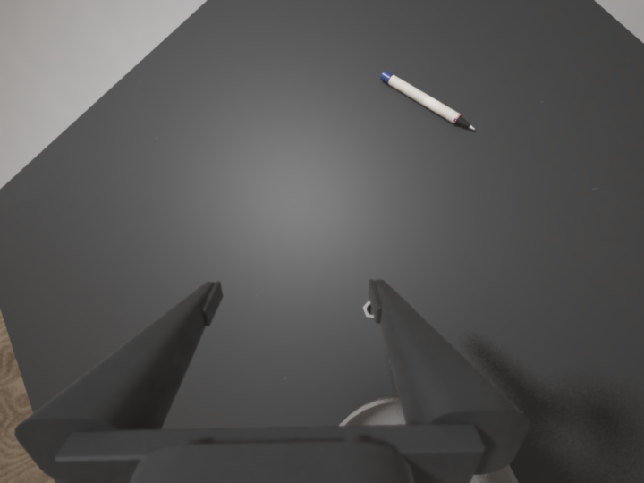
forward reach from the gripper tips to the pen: 8.5 inches.
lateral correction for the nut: Right: 2.3 inches.
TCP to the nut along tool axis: 4.7 inches.
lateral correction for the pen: Right: 4.7 inches.
